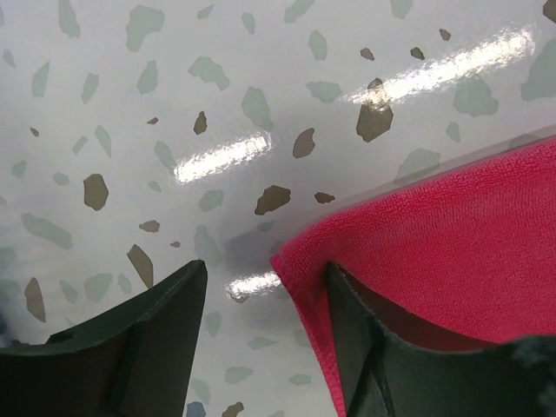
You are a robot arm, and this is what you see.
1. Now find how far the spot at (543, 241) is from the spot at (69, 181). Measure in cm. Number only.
22.1
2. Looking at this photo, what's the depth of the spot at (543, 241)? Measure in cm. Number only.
13.9
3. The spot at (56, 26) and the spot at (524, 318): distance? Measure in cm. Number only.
24.8
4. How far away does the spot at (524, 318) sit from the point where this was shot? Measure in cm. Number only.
14.6
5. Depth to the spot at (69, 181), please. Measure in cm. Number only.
17.2
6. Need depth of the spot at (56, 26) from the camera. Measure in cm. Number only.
15.4
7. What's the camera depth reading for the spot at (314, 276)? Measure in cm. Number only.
15.1
